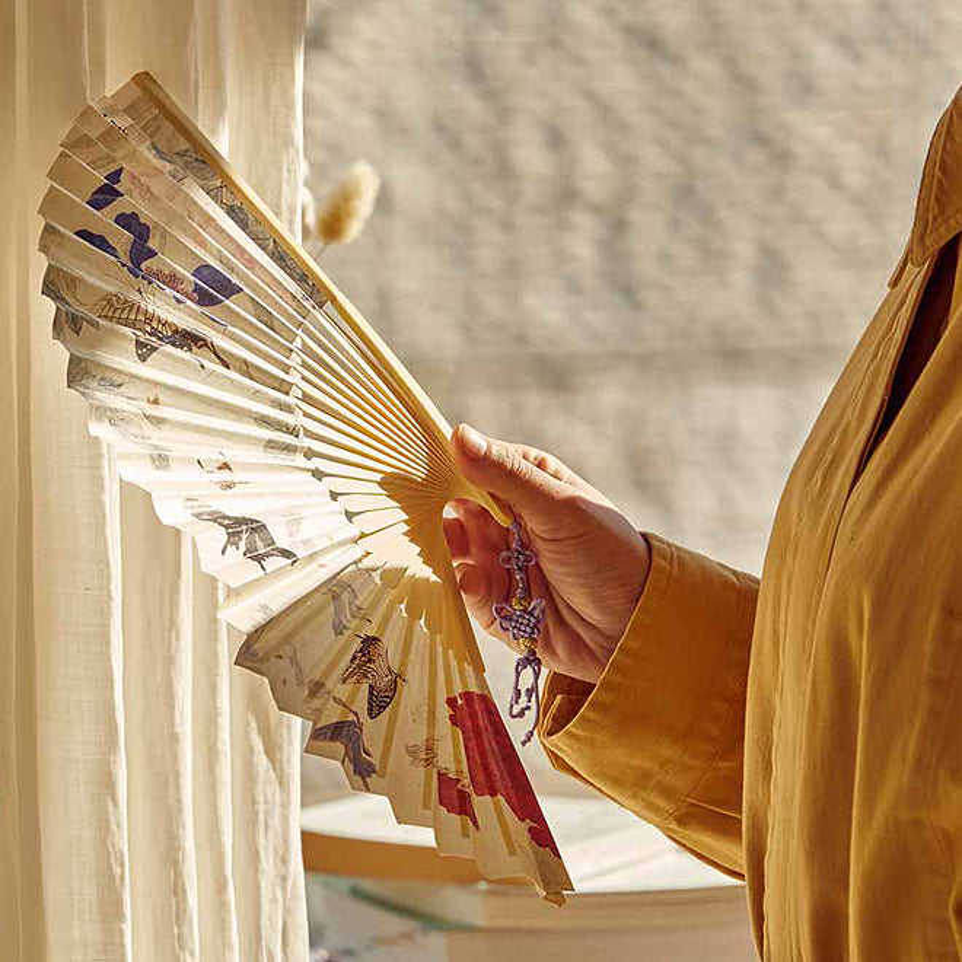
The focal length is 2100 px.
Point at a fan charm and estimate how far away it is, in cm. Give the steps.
Pixel: (521, 630)
Edges: (515, 519), (526, 744)
Apparent size = sqrt((526 - 515)^2 + (744 - 519)^2) = 225 px
True size: about 9.0 cm
Depth = focal length * true size / apparent size = 2100 * 9.0 / 225 = 84.0 cm
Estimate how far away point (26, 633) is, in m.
0.849
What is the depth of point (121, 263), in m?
0.761
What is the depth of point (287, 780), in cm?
97.7
